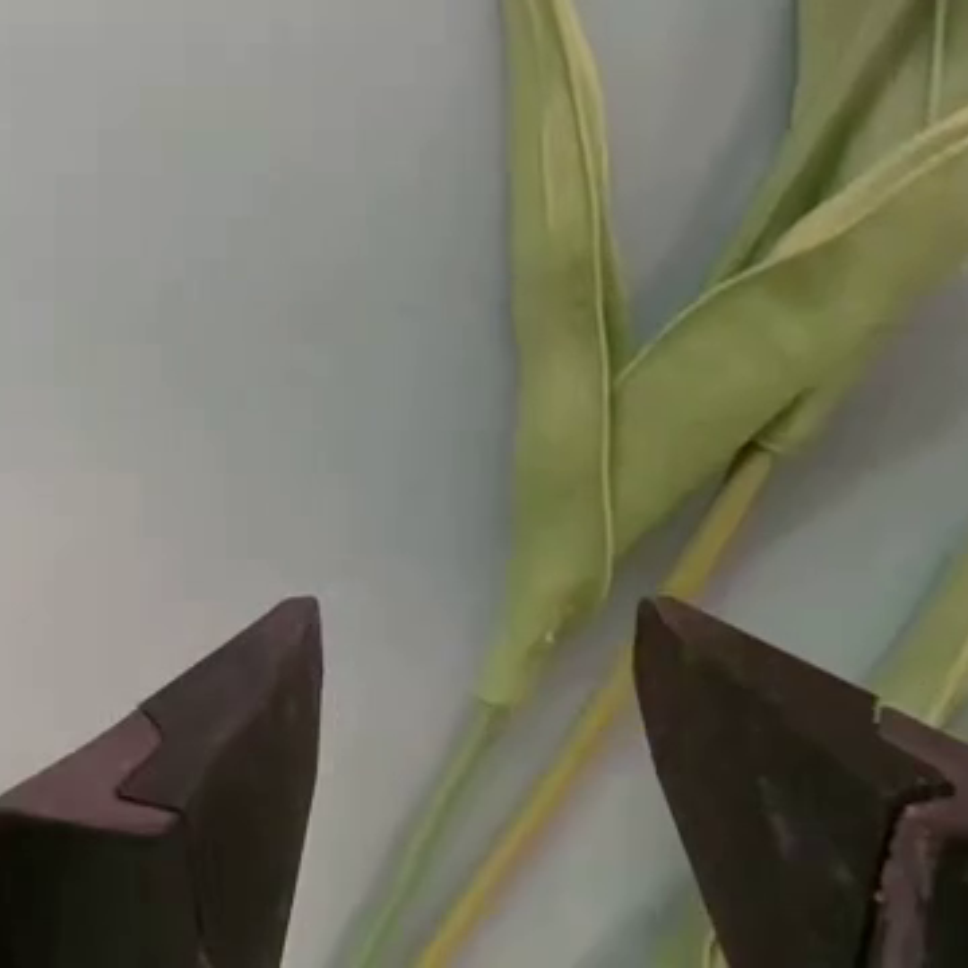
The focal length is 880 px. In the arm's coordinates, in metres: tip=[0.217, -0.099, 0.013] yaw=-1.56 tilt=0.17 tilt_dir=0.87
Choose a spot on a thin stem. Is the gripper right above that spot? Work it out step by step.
Thin stem: pixel (485, 724)
Where the gripper would land: (506, 565)
Offset right in the image ≈ -0.003 m
Offset up in the image ≈ -0.027 m
Image right, in the arm's axes = (cos(yaw), sin(yaw)) = (cos(-1.56), sin(-1.56)) = (0.011, -1.000)
Image up, in the arm's axes = (-sin(yaw), cos(yaw)) = (1.000, 0.011)
Move = offset right * image right + offset up * image up = -0.003 * (0.011, -1.000) + (-0.027) * (1.000, 0.011) = (-0.027, 0.003) m
Target = tip + move = (0.217, -0.099) + (-0.027, 0.003) = (0.190, -0.096) m
Length of the move = sqrt((-0.027)^2 + 0.003^2) = 0.027 m
Lined up (within 0.02 m)? 0.027 >= 0.02, so no
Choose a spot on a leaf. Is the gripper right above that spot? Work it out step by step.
Leaf: pixel (783, 324)
Where the gripper would land: (506, 565)
Offset right in the image ≈ 0.035 m
Offset up in the image ≈ 0.038 m
Image right, in the arm's axes = (cos(yaw), sin(yaw)) = (cos(-1.56), sin(-1.56)) = (0.011, -1.000)
Image up, in the arm's axes = (-sin(yaw), cos(yaw)) = (1.000, 0.011)
Move = offset right * image right + offset up * image up = 0.035 * (0.011, -1.000) + 0.038 * (1.000, 0.011) = (0.038, -0.035) m
Target = tip + move = (0.217, -0.099) + (0.038, -0.035) = (0.255, -0.134) m
Length of the move = sqrt(0.038^2 + (-0.035)^2) = 0.052 m
Lined up (within 0.02 m)? 0.052 >= 0.02, so no
